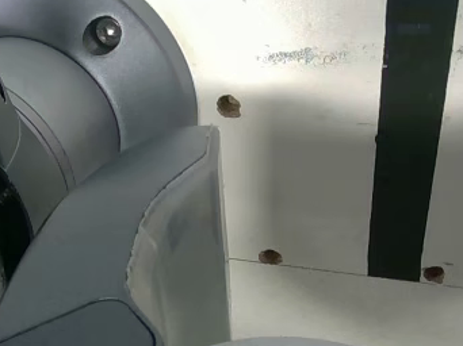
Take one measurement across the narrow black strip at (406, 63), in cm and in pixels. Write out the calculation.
Physical span ≈ 2.0 cm
Endpoints: (383, 61), (448, 69)
Span in pixels = √((448 - 383)² + (69 - 61)²) = 65 px
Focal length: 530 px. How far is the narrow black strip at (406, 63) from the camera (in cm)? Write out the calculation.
Distance from the camera = focal length × physical span / span in pixels = 530 × 2.0 / 65 = 16.3 cm
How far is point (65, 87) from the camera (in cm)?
16.4
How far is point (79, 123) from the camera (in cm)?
16.3
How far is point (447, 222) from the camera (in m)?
0.19
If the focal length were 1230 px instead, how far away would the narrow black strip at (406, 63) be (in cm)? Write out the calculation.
Distance from the camera = focal length × physical span / span in pixels = 1230 × 2.0 / 65 = 37.8 cm
